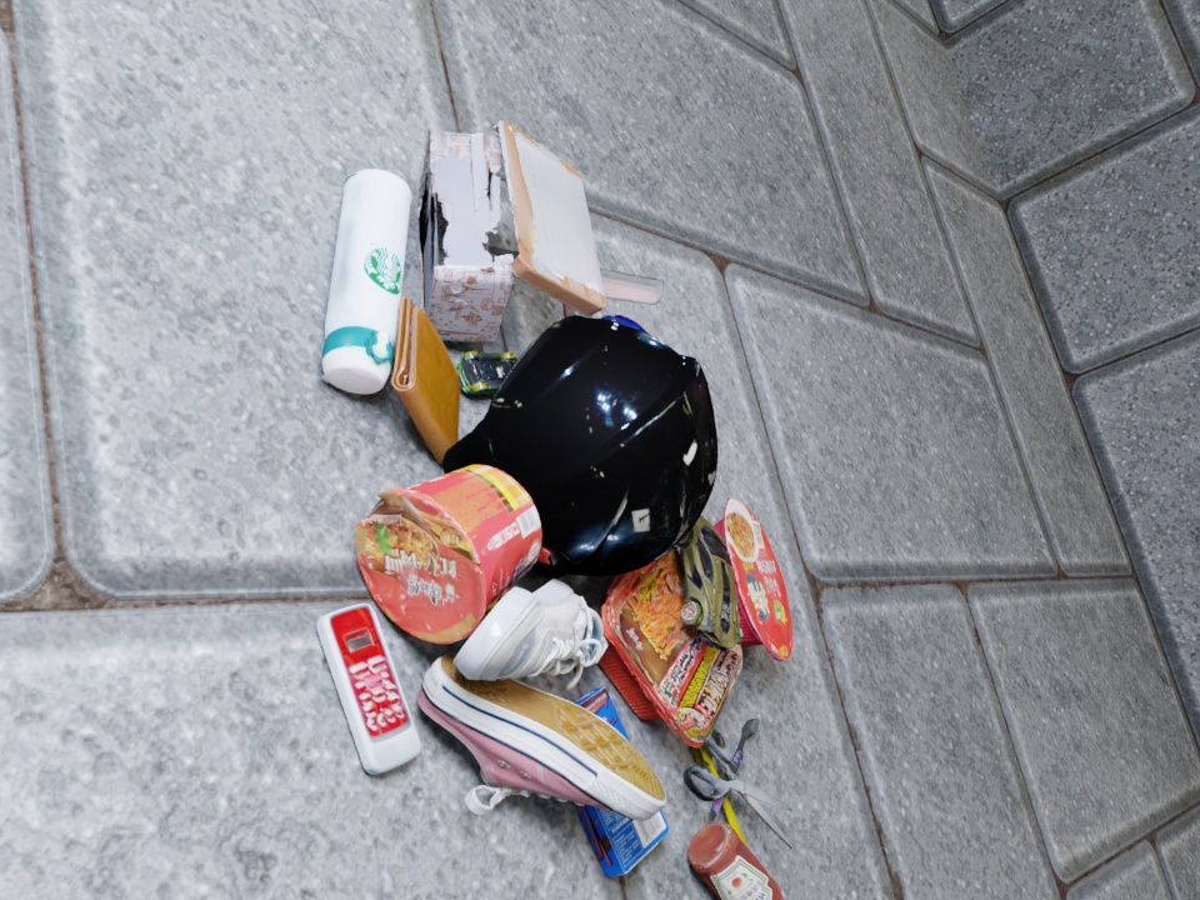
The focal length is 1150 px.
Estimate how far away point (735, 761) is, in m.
1.24
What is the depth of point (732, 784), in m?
1.21
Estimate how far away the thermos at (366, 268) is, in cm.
106.3
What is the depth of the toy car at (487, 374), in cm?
117.5
